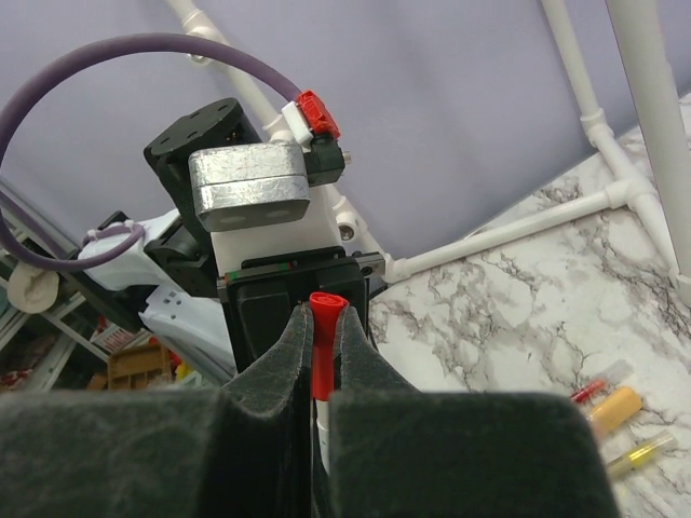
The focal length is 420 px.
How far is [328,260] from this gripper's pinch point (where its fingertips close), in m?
0.05

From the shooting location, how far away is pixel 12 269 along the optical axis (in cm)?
200.9

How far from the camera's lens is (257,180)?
15.0 cm

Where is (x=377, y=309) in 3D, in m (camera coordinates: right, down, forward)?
(0.046, 0.077, 0.693)

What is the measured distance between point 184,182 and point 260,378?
177 mm

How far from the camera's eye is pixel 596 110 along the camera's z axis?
652 mm

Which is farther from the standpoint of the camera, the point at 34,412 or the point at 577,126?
the point at 577,126

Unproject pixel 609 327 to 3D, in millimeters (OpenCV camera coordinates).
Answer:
(276, 69, 444)

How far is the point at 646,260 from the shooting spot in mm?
475

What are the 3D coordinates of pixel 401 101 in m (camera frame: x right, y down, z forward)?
(0.077, -0.237, 0.625)

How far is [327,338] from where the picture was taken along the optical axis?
0.14m

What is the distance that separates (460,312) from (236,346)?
43.4 centimetres

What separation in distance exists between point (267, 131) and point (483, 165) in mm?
355

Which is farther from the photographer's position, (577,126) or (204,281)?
(577,126)

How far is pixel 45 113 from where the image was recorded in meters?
0.53

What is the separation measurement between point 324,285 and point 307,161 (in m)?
0.05

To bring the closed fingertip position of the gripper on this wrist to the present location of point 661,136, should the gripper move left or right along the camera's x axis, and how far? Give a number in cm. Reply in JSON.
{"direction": "right", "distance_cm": 23.4}

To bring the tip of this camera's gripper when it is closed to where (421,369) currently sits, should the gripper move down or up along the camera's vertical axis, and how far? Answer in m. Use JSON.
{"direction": "down", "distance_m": 0.120}

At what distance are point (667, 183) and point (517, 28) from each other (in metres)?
0.39

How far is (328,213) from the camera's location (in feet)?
0.64

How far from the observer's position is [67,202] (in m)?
0.59

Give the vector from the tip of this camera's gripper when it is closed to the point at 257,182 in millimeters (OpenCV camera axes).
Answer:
(-26, -47, 1)

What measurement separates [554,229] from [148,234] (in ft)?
1.70

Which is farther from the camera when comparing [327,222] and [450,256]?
[450,256]

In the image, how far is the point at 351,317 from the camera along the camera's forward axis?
0.428 feet

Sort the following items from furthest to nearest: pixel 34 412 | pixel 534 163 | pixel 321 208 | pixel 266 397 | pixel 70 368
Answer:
1. pixel 70 368
2. pixel 534 163
3. pixel 321 208
4. pixel 266 397
5. pixel 34 412

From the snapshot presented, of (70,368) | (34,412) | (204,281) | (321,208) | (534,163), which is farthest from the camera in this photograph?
(70,368)
